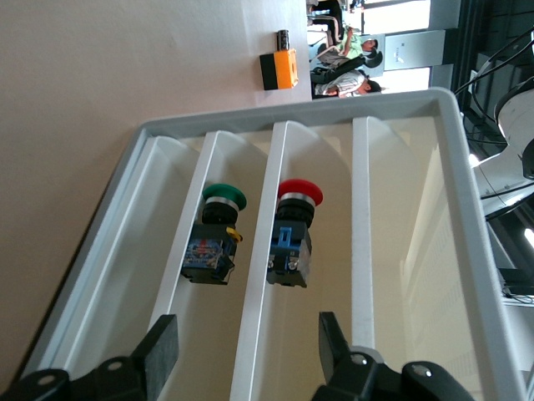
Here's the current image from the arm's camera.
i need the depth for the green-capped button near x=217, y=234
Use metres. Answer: ~0.245 m
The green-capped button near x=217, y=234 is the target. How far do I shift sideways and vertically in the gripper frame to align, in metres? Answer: left: 0.029 m, up: 0.032 m
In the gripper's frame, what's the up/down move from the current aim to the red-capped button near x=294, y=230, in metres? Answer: up: 0.037 m
